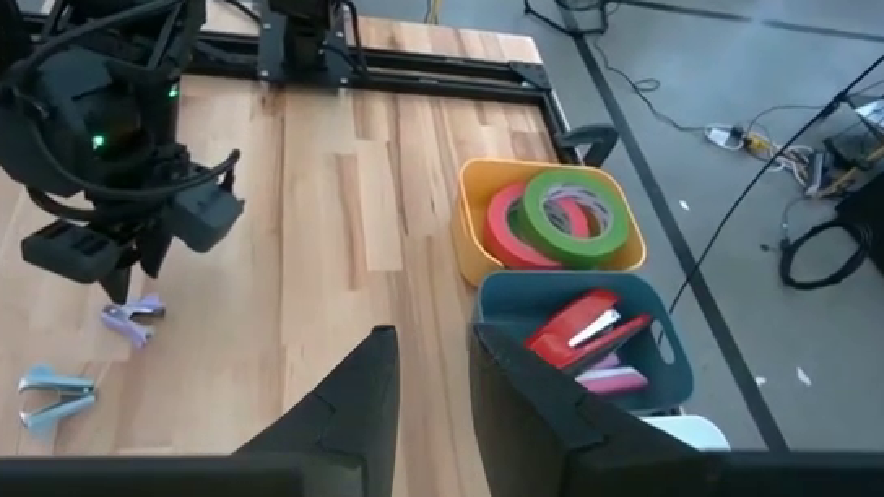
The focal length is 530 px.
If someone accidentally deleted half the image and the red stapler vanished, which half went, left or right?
Right.

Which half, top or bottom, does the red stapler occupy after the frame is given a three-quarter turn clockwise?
Top.

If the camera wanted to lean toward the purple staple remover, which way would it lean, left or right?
Left.

